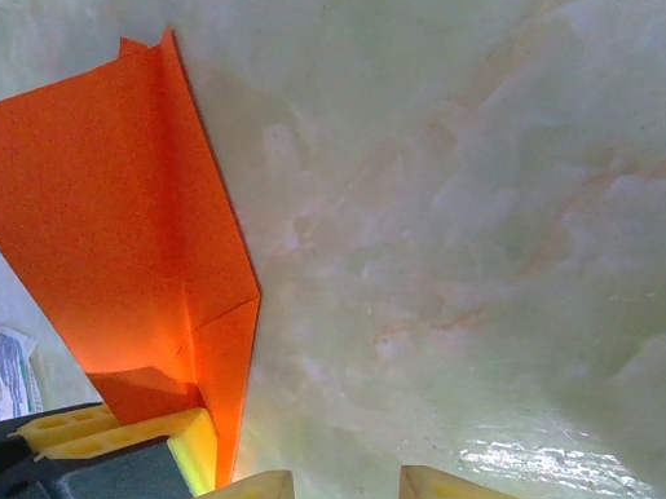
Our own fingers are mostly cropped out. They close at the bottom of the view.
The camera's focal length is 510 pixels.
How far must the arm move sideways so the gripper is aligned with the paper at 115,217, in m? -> left 0.079 m
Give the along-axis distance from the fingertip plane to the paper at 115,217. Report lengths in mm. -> around 100 mm
